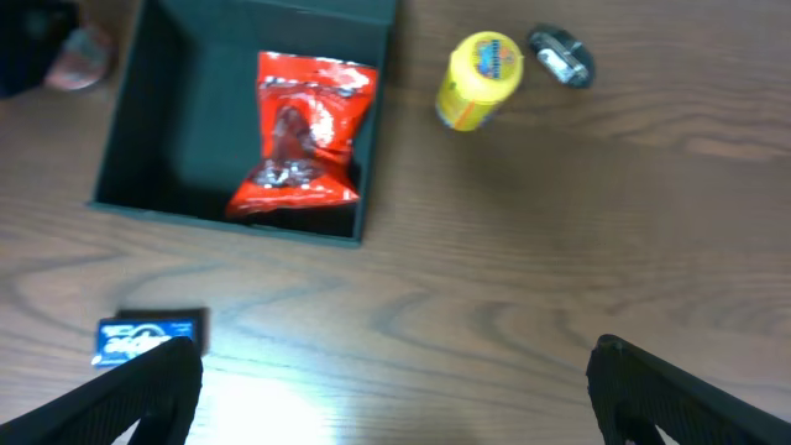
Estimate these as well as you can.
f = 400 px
The can at (482, 80) measures 54 mm across.
Lengthwise, the can at (482, 80) comes in at around 95 mm.
The z-distance from the camera to the red snack bag is 351 mm.
